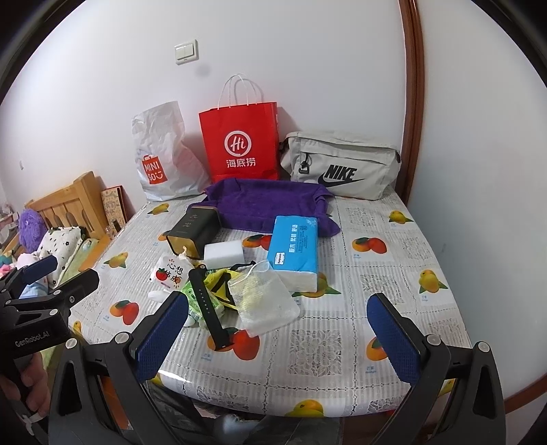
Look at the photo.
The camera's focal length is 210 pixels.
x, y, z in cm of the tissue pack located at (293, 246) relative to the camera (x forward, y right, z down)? (37.1, 2.7, 2.4)
